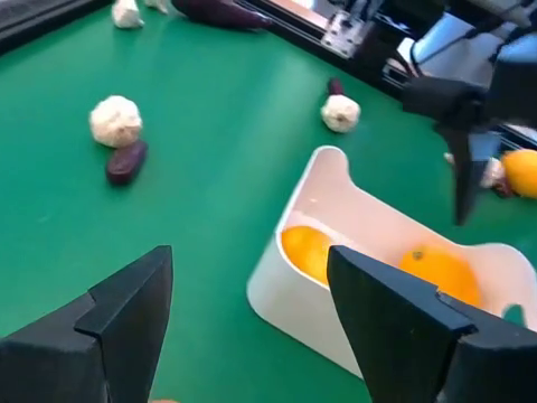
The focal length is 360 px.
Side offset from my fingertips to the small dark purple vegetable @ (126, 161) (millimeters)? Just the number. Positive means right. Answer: -88
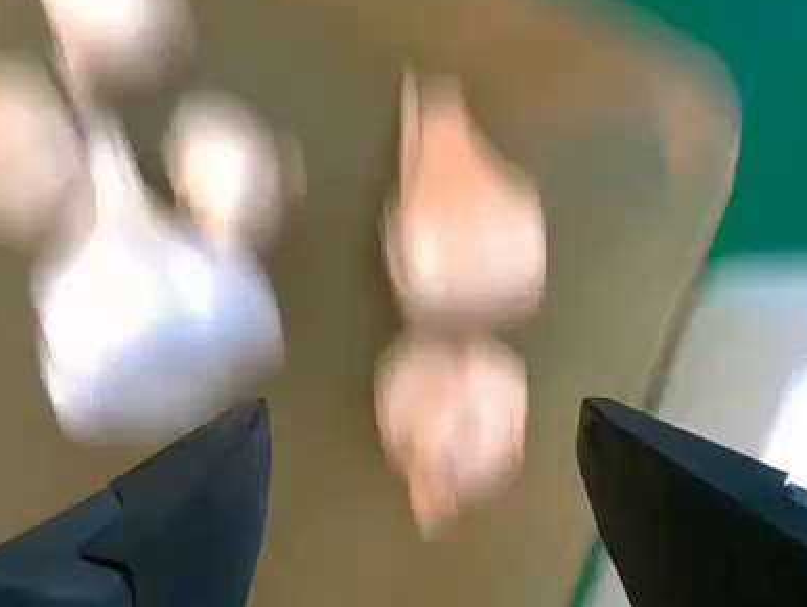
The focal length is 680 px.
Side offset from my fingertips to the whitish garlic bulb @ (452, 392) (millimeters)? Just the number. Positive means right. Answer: 14
